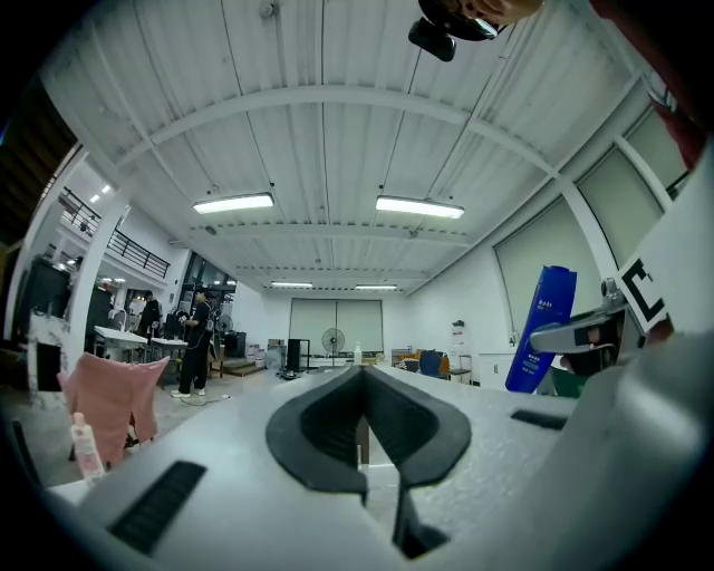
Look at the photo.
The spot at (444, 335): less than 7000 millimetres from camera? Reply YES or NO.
YES
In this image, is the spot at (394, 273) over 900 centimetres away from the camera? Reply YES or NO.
NO
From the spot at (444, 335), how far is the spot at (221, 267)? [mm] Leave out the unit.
5892
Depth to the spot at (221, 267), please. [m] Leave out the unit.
3.561
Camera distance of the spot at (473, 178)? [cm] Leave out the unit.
171.4
